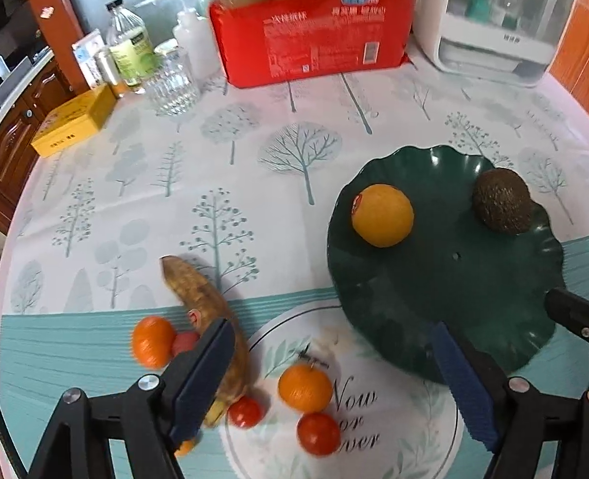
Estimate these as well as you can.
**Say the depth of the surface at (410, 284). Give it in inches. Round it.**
10 in.

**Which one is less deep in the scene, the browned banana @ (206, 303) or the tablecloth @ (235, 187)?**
The browned banana.

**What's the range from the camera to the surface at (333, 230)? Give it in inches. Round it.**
10 in.

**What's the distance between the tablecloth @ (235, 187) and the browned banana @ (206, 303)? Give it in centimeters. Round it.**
14 cm.

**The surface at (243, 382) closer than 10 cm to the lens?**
No.

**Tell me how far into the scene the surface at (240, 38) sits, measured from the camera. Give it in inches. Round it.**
13 in.

